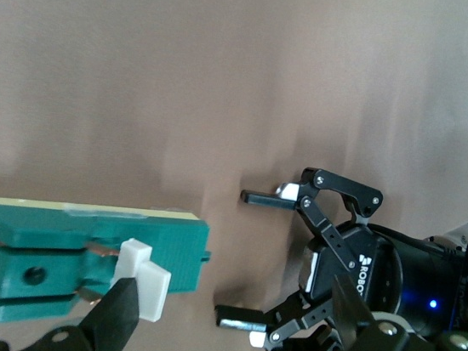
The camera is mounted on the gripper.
Tell me the horizontal and vertical moves to align the end effector with the white lever near (144, 279). (Unit: centimeters)
left: 4.0 cm and up: 0.9 cm
